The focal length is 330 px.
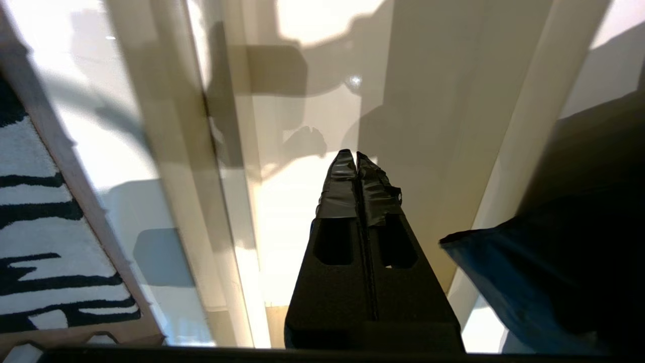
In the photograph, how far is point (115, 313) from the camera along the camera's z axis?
73.7cm

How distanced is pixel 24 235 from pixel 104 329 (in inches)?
12.20

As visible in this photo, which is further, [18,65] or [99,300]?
[99,300]

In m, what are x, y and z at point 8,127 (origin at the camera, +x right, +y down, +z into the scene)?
(-0.473, -0.082, 0.481)

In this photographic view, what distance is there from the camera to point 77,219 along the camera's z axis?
0.587m

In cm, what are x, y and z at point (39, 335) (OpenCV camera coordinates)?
(-65.7, 35.4, 74.0)

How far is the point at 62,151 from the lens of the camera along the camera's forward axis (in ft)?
1.700

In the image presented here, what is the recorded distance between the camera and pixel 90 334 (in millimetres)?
764

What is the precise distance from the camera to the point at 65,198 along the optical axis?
559mm

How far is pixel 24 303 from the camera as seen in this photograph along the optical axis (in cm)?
68.0

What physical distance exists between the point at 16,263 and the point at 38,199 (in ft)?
0.573

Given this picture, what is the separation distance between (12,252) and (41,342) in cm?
30.1

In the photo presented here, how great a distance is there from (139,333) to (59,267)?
0.260 m

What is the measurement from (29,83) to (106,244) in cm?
31.5

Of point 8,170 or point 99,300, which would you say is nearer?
point 8,170

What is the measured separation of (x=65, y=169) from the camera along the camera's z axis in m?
0.533

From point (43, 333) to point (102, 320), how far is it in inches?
5.32

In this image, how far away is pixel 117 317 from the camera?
2.442 feet

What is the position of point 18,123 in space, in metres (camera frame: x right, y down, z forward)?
(-0.458, -0.088, 0.481)

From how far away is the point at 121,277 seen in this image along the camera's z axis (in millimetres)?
681
